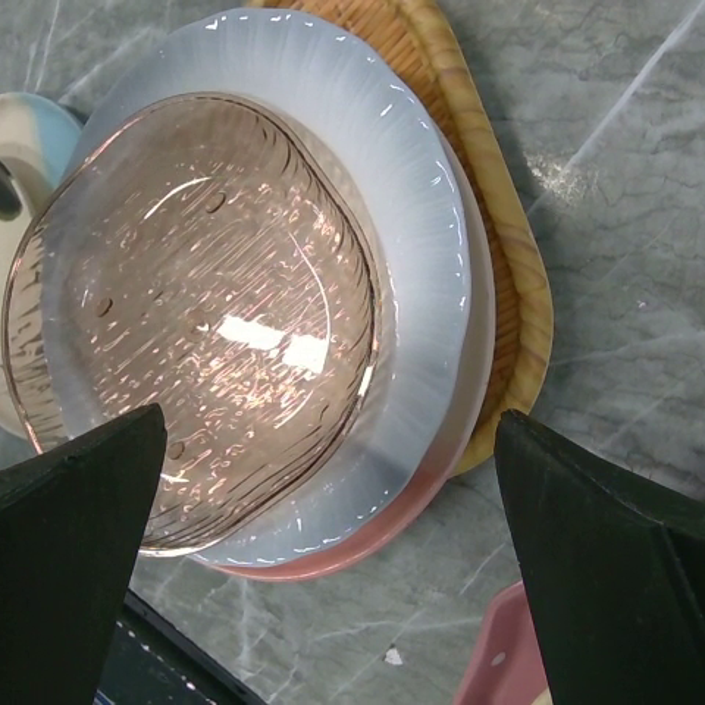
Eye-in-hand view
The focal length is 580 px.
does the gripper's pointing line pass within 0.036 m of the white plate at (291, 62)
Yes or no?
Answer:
No.
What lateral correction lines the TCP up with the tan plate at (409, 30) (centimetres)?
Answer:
right 2.6
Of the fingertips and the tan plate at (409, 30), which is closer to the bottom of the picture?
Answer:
The fingertips.
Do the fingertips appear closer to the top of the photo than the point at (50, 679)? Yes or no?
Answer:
Yes.
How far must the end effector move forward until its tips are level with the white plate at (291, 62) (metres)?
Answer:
0.099
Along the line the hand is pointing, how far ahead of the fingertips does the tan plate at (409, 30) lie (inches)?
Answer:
5.1
